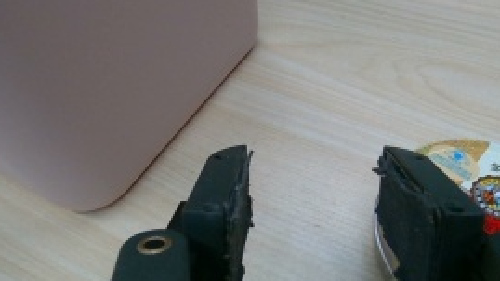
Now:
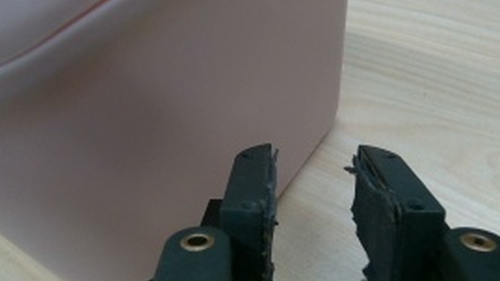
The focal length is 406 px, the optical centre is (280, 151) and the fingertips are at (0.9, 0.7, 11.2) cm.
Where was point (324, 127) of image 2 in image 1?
[245, 47]
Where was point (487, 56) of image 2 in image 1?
out of view
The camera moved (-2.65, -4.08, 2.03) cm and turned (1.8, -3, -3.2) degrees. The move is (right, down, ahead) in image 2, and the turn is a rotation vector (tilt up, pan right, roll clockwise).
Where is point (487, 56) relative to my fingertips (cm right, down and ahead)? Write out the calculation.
Same point in image 1: out of view, so can't triangulate
Estimated depth ≈ 25.0 cm
Right of the camera ≈ 12.9 cm
Down from the camera ≈ -5.9 cm
Offset = (right, down, depth) − fingertips = (12.9, -5.9, 25.0) − (0.9, 0.7, 11.2) = (12.0, -6.6, 13.8) cm
Between the fingers? no
